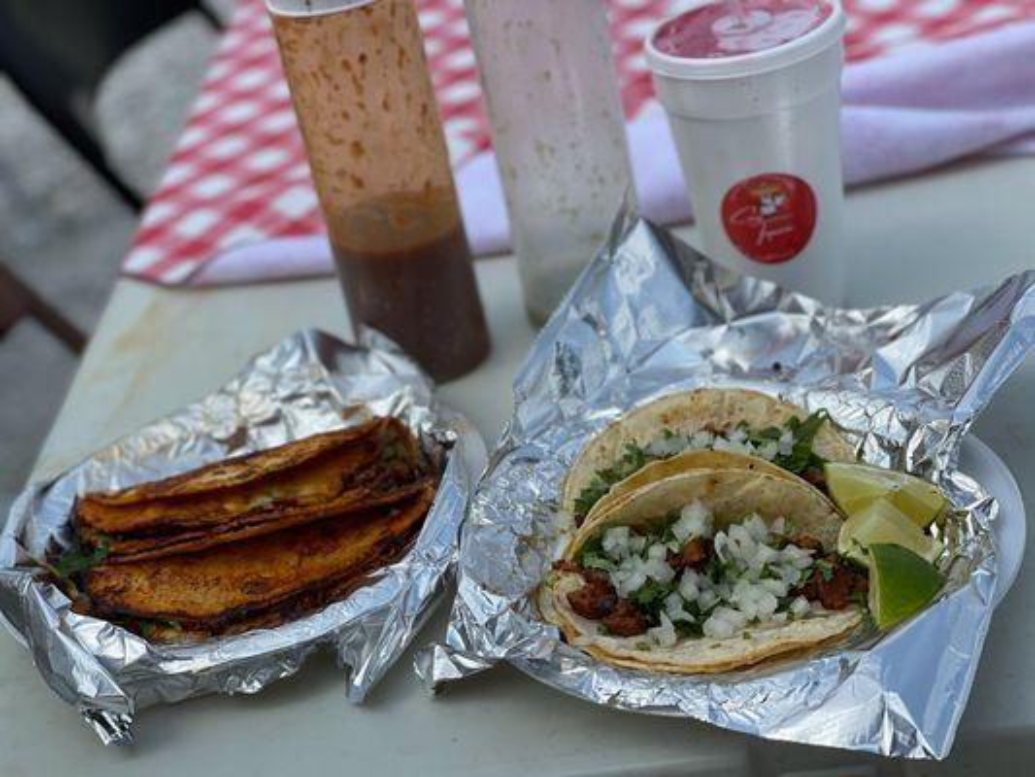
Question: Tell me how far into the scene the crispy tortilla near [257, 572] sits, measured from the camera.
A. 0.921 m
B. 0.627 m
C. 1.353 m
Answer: A. 0.921 m

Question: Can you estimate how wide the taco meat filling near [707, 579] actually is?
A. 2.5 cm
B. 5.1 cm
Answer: B. 5.1 cm

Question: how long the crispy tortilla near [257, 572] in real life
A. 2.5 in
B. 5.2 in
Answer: B. 5.2 in

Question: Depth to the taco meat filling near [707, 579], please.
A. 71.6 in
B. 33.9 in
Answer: B. 33.9 in

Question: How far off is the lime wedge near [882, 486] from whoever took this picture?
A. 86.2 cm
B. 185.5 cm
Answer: A. 86.2 cm

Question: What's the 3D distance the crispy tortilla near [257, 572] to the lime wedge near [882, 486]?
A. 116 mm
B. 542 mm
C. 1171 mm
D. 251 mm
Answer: D. 251 mm

